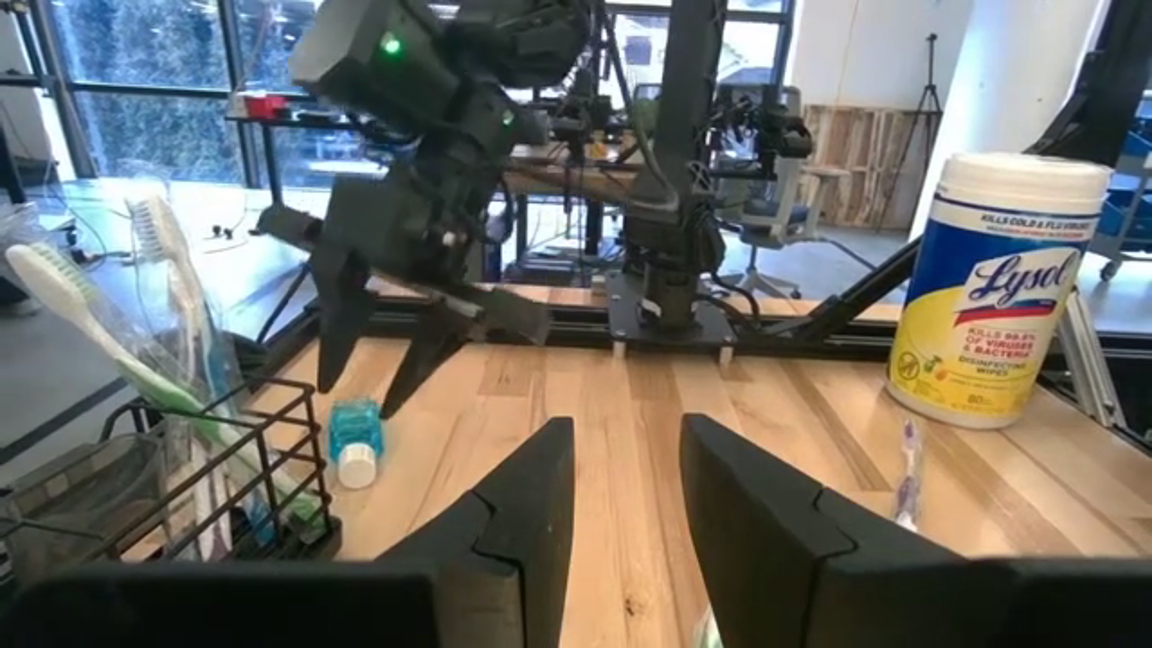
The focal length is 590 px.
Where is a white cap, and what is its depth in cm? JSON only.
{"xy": [357, 456], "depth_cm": 37.6}
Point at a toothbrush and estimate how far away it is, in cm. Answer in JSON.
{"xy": [58, 281], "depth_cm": 21.9}
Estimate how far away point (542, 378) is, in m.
0.531
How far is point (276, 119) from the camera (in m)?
3.771
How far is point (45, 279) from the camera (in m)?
0.219
